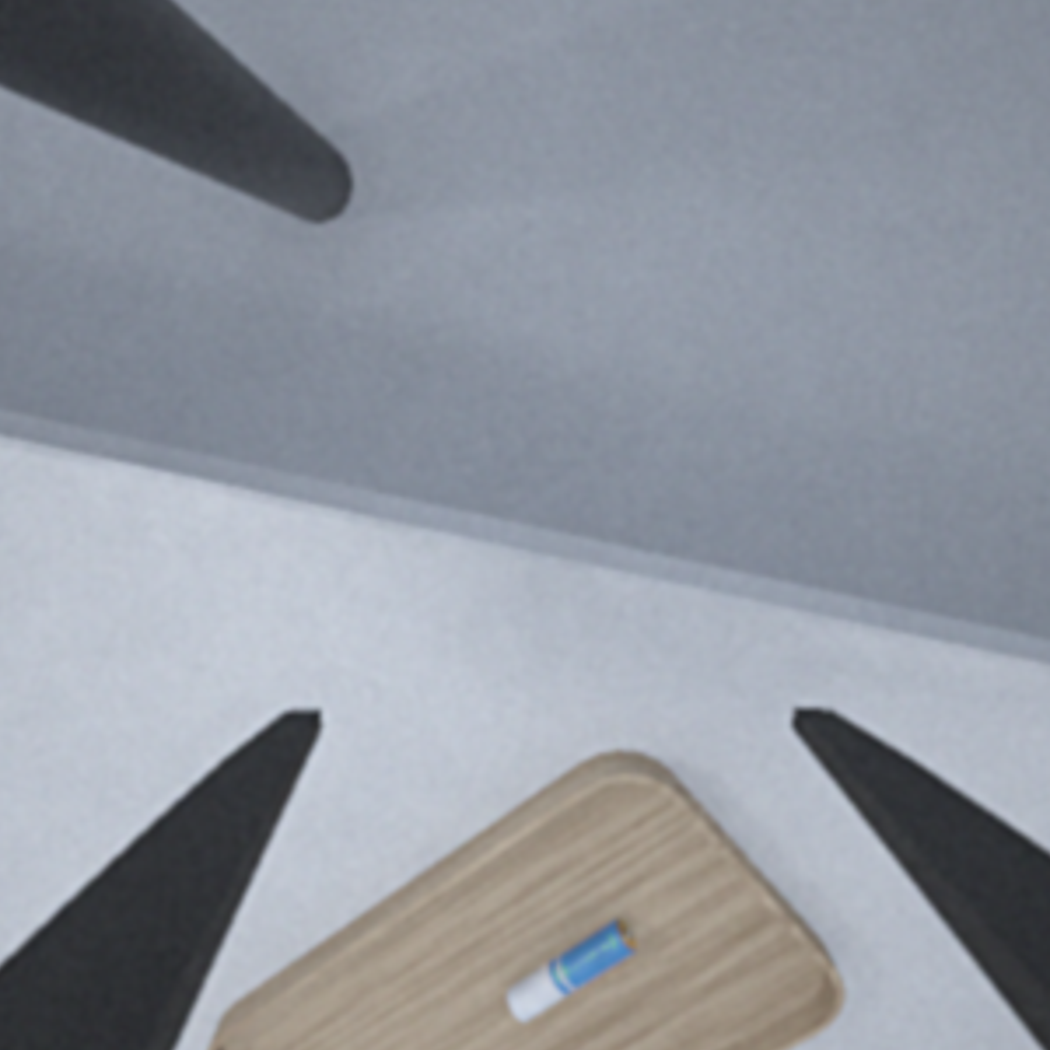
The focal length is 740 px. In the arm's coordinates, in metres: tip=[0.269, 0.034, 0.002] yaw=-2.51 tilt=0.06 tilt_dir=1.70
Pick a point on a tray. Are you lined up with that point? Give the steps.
Tray: at (442, 1041)
Spot straight below the gripper: (543, 569)
Error right in the image ≈ -0.031 m
Error up in the image ≈ -0.167 m
Image right, in the arm's axes = (cos(yaw), sin(yaw)) = (cos(-2.51), sin(-2.51)) = (-0.807, -0.590)
Image up, in the arm's axes = (-sin(yaw), cos(yaw)) = (0.590, -0.807)
Move = error right * image right + error up * image up = -0.031 * (-0.807, -0.590) + (-0.167) * (0.590, -0.807) = (-0.074, 0.153) m
New position = tip + move = (0.269, 0.034) + (-0.074, 0.153) = (0.195, 0.187) m
Length of the move = sqrt((-0.074)^2 + 0.153^2) = 0.170 m
Lined up (within 0.02 m)? 0.170 >= 0.02, so no
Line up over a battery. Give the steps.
Battery: at (572, 971)
Spot straight below the gripper: (543, 569)
Error right in the image ≈ 0.010 m
Error up in the image ≈ -0.125 m
Image right, in the arm's axes = (cos(yaw), sin(yaw)) = (cos(-2.51), sin(-2.51)) = (-0.807, -0.590)
Image up, in the arm's axes = (-sin(yaw), cos(yaw)) = (0.590, -0.807)
Move = error right * image right + error up * image up = 0.010 * (-0.807, -0.590) + (-0.125) * (0.590, -0.807) = (-0.082, 0.095) m
New position = tip + move = (0.269, 0.034) + (-0.082, 0.095) = (0.187, 0.129) m
Length of the move = sqrt((-0.082)^2 + 0.095^2) = 0.125 m
Lined up before the move (within 0.02 m)? 0.125 >= 0.02, so no
